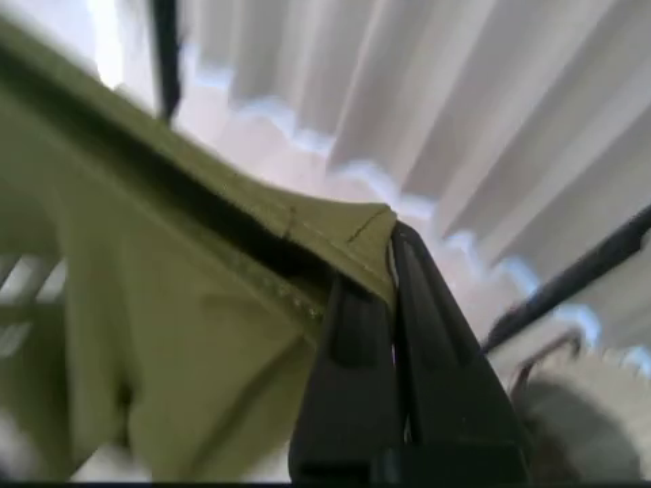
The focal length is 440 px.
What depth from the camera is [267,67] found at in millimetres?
1414

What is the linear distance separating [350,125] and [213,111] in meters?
0.501

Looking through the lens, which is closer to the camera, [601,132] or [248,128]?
[601,132]

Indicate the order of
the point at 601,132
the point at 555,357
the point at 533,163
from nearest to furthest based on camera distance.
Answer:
the point at 555,357 → the point at 601,132 → the point at 533,163

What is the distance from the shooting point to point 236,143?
1.457 m

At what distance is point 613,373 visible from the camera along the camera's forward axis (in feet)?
2.526

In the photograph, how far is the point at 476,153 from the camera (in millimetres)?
1170

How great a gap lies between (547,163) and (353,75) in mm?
575

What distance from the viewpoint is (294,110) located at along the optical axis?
57.27 inches

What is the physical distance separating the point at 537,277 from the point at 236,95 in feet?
3.768

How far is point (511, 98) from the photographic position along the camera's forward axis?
1025 millimetres

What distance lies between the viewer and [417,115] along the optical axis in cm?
121.7

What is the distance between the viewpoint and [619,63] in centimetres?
85.4

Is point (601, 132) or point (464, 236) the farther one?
point (464, 236)

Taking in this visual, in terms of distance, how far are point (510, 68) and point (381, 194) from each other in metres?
0.566

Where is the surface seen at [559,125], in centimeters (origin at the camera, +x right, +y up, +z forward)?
(54.3, 27.5, 98.9)

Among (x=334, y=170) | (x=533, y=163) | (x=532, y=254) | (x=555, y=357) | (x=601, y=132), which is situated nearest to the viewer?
(x=555, y=357)

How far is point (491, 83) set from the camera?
1.046 meters

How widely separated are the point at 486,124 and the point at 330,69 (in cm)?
48.0

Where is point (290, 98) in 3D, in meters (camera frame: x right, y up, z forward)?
(-0.111, 0.476, 1.438)

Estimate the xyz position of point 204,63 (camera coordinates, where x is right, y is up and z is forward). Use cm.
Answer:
(-42.4, 63.5, 155.3)

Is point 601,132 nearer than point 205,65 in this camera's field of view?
Yes

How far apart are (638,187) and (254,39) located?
1.131 metres
